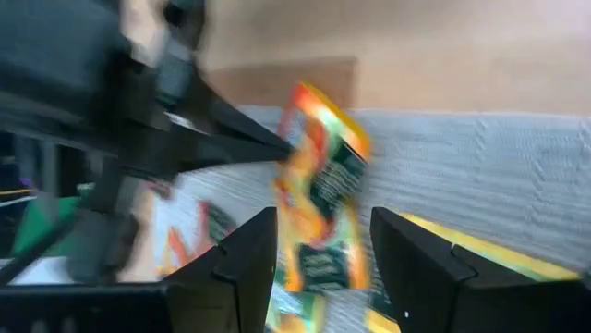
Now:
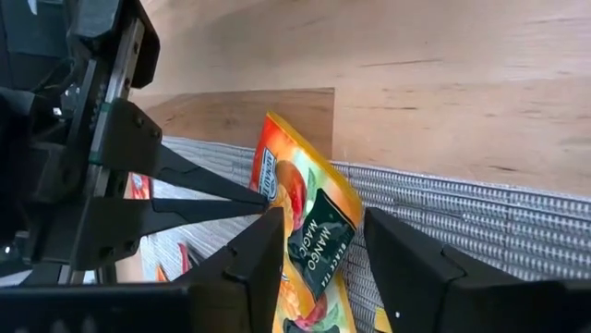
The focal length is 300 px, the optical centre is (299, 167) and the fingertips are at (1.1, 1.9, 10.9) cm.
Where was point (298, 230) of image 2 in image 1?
[316, 169]
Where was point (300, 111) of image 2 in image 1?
[327, 76]
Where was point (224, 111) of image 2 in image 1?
[260, 80]
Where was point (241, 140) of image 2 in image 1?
[273, 101]
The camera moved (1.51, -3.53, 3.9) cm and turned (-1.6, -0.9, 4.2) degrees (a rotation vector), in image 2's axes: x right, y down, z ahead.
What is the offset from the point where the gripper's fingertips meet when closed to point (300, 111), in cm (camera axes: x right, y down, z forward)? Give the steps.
Same point in image 1: (327, 76)
Lens distortion: small
With the camera's turn undone = (327, 76) rotated by (1.6, 0.9, -4.2) degrees = (325, 65)
Parallax in y = 65 - 111 = -46 px
Pixels from centre = 65 - 167 = -102 px
Depth = (focal length * move down - pixels from centre * move ahead) / parallax = (300 * (-3.53) - (-102) * 3.9) / (-46) = (-1059 - (-397.8)) / (-46) = -661.2 / (-46) = 14.4 cm
Right of the camera = (x - centre x) * depth / focal length = (300 - 299) * 14.4 / 300 = 0.0 cm
Down from the camera = (y - centre y) * depth / focal length = (111 - 167) * 14.4 / 300 = -2.7 cm
Offset = (right, down, depth) - fingertips = (0.0, -2.7, 14.4) - (1.1, 1.9, 10.9) = (-1.1, -4.6, 3.5) cm
Between the fingers? no
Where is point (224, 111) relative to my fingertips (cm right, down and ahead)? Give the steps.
Same point in image 1: (260, 80)
Lens distortion: small
With the camera's turn undone = (260, 80) rotated by (1.6, 0.9, -4.2) degrees = (258, 74)
Parallax in y = 74 - 111 = -37 px
Pixels from centre = 74 - 167 = -93 px
Depth = (focal length * move down - pixels from centre * move ahead) / parallax = (300 * (-3.53) - (-93) * 3.9) / (-37) = (-1059 - (-362.7)) / (-37) = -696.3 / (-37) = 18.8 cm
Right of the camera = (x - centre x) * depth / focal length = (224 - 299) * 18.8 / 300 = -4.7 cm
Down from the camera = (y - centre y) * depth / focal length = (111 - 167) * 18.8 / 300 = -3.5 cm
Offset = (right, down, depth) - fingertips = (-4.7, -3.5, 18.8) - (1.1, 1.9, 10.9) = (-5.8, -5.4, 7.9) cm
Between the fingers? no
